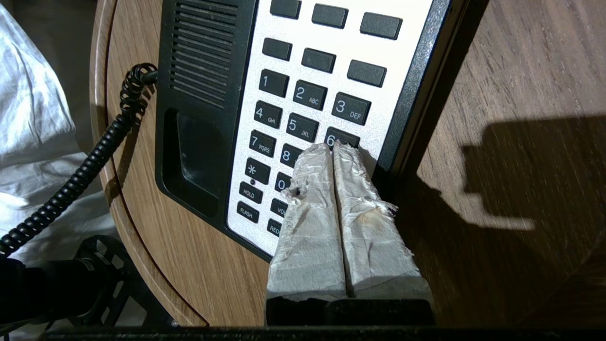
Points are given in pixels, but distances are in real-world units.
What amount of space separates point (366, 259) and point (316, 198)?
0.99 inches

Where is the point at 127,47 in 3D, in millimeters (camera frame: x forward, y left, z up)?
(262, 154, 109)

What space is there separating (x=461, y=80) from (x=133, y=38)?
25.8cm

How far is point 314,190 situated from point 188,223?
18.7 cm

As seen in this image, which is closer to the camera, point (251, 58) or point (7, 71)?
point (251, 58)

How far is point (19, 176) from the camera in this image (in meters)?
0.42

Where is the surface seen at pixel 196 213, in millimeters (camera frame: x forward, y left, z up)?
(197, 70, -26)

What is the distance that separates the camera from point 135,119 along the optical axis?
10.35 inches

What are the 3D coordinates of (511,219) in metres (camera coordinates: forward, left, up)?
(0.137, -0.093, -0.021)

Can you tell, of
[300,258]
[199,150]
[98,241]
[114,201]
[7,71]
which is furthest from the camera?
[98,241]

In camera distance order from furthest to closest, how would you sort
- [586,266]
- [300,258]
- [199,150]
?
[199,150], [586,266], [300,258]

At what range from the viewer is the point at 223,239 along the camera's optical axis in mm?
233

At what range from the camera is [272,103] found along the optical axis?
0.15m

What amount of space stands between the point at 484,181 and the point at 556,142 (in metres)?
0.03

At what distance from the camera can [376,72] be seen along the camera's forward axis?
0.386 ft

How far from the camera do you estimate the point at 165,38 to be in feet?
0.57

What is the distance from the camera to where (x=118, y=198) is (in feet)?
0.96

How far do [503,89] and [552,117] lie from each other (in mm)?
22

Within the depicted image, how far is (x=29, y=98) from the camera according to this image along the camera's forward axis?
0.39m

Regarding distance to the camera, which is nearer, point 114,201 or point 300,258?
point 300,258

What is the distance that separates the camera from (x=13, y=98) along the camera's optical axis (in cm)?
39.1

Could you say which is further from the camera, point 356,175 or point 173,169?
point 173,169

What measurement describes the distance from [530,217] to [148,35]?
0.939 feet
